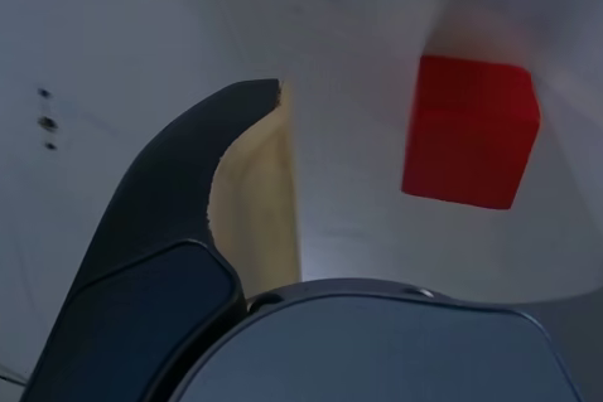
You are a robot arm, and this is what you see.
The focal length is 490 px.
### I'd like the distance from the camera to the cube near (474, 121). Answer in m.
Around 0.162 m

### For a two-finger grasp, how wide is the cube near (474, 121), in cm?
Around 4.0 cm

